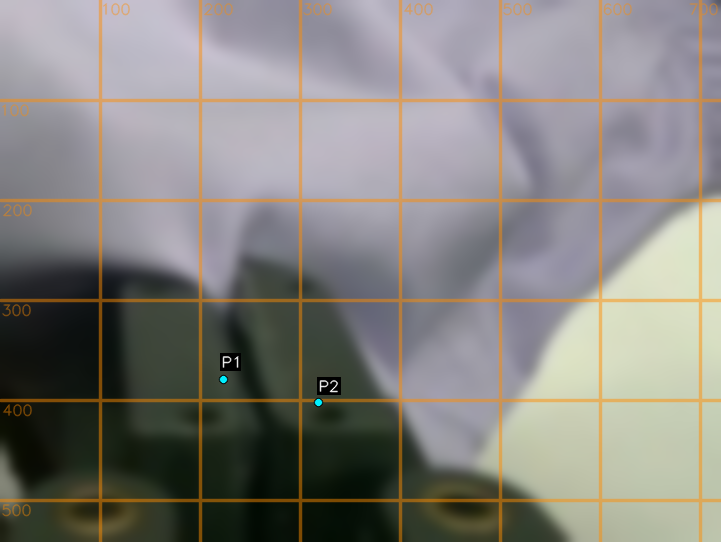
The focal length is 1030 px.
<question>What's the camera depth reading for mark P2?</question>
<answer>86mm</answer>
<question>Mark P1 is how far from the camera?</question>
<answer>88mm</answer>
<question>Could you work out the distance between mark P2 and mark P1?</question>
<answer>9mm</answer>
